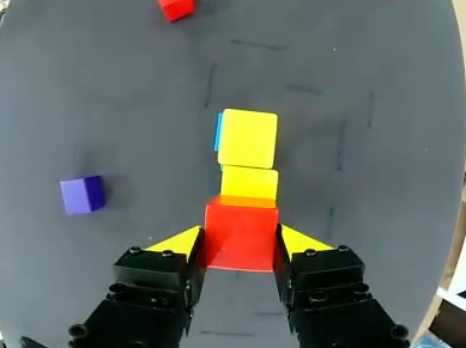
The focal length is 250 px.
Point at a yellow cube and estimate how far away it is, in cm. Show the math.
Pixel: (247, 139)
Edges: (221, 136), (274, 142)
Size in the image = √((274 − 221)² + (142 − 136)²) = 53 px
Physical size ≈ 2.9 cm
Distance = focal length × physical size / size in the image = 250 × 2.9 / 53 = 13.7 cm
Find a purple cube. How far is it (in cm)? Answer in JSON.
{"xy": [82, 193], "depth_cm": 17.7}
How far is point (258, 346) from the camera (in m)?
0.21
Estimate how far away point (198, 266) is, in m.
0.09
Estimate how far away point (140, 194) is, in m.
0.21
